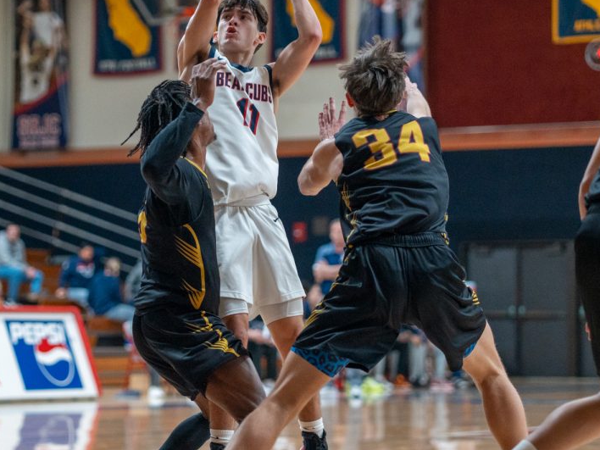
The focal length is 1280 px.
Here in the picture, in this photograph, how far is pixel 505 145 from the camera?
2107cm

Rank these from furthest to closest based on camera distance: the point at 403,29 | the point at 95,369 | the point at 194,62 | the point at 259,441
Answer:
the point at 403,29, the point at 95,369, the point at 194,62, the point at 259,441

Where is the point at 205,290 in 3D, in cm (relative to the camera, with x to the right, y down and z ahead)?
(-35, 24, 469)

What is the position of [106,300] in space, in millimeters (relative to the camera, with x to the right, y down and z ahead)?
(-3123, 1217, 20451)

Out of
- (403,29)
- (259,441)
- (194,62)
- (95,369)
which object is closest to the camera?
(259,441)

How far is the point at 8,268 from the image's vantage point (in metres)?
20.1

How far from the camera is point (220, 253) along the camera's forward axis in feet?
17.0

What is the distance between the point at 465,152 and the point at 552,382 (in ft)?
13.3

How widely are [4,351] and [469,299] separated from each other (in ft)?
37.7

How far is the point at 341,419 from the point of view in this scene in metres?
12.0

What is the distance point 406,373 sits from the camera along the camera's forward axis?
19344mm

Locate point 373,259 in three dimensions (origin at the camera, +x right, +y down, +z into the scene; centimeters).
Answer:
(25, 12, 444)

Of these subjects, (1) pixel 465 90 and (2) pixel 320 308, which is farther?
(1) pixel 465 90

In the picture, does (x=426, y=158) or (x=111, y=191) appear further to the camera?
(x=111, y=191)

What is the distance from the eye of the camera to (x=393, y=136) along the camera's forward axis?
15.4ft

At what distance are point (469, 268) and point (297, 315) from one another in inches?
656

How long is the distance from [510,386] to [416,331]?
1425 centimetres

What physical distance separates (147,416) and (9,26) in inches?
529

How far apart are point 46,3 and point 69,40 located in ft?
2.74

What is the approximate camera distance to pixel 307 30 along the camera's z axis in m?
5.42

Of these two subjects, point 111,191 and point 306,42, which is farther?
point 111,191

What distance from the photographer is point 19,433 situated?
10228 millimetres

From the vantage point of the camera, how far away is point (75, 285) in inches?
808
